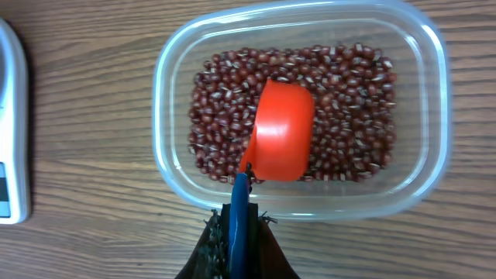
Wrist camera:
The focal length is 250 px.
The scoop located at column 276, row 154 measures 3.2 centimeters across.
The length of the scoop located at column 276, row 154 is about 5.6 centimeters.
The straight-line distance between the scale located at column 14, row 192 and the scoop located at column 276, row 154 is 26.4 centimeters.
